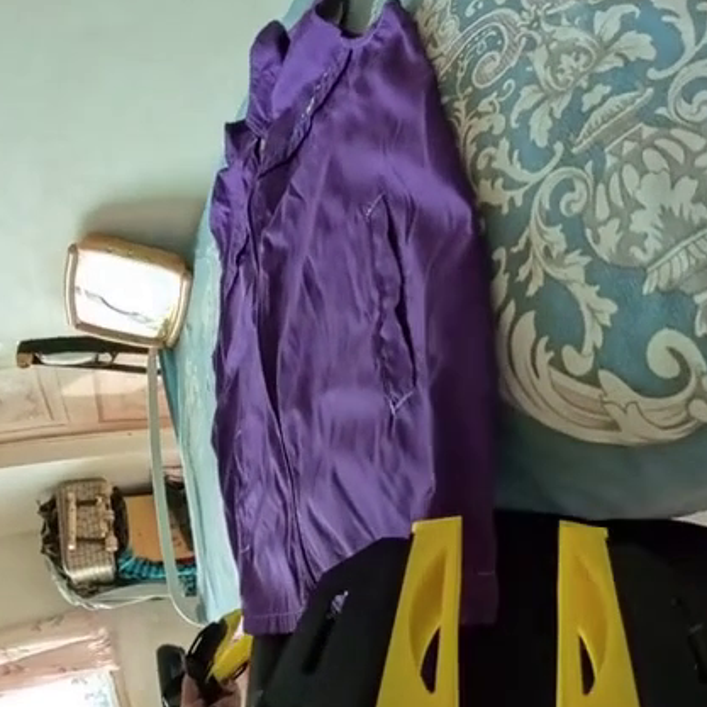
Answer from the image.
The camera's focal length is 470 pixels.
Tell me if pixel (x=426, y=343) is nearer to the camera than 0.1 metres. (Y/N) -> N
Of the two, pixel (x=524, y=456) and pixel (x=309, y=502), which one is farther back? -> pixel (x=309, y=502)
What is the distance between the camera and pixel (x=177, y=289) in meters? Number only. -> 1.493
